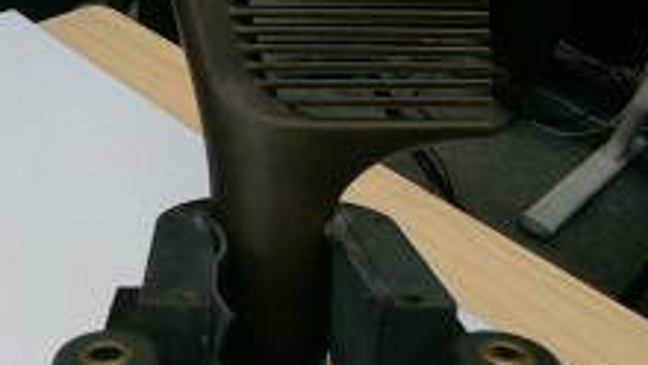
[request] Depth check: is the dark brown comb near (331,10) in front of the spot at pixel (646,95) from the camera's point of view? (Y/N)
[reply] Y
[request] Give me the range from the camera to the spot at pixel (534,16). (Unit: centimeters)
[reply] It's roughly 162.8 cm from the lens.
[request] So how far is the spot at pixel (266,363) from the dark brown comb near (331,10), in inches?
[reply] Roughly 2.1 in in a straight line.
